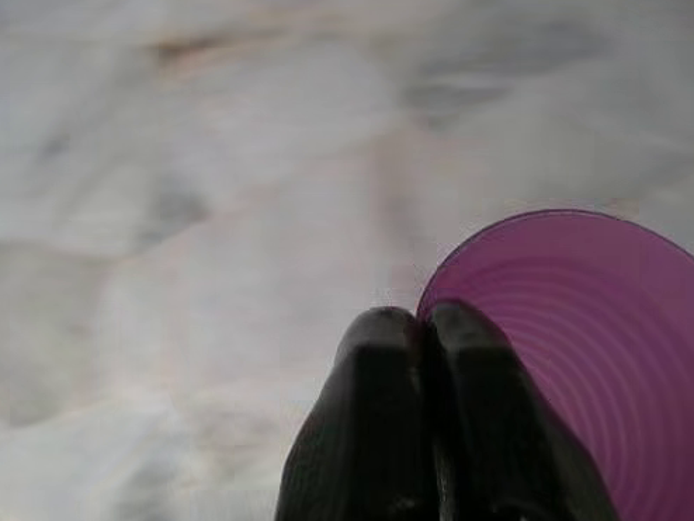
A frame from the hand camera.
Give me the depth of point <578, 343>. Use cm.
13.6 centimetres.
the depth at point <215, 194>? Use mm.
843 millimetres.
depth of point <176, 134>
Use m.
0.873 metres.
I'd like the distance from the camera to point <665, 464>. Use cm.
11.8 centimetres.
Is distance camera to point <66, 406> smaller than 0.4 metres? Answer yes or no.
No.
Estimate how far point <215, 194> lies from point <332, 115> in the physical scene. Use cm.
20.2 centimetres.
